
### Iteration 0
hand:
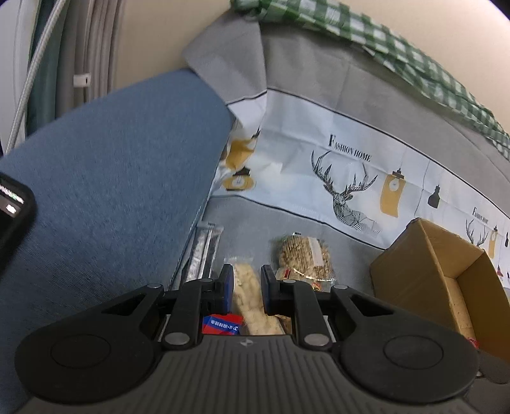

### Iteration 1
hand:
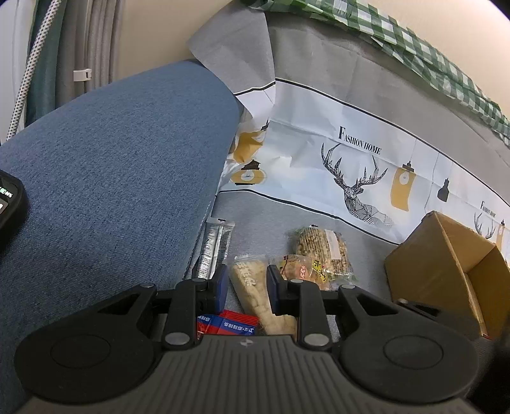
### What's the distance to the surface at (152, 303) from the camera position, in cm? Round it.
8

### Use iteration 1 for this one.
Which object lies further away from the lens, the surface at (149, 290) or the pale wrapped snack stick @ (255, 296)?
pale wrapped snack stick @ (255, 296)

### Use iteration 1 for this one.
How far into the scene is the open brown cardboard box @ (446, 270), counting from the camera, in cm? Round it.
21

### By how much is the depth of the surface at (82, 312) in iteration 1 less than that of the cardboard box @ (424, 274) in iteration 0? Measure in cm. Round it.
18

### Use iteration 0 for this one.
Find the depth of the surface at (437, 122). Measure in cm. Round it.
45

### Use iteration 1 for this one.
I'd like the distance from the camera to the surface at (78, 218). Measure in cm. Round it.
9

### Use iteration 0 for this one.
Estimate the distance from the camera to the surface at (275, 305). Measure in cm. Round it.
10

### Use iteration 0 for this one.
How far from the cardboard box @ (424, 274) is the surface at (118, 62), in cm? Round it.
98

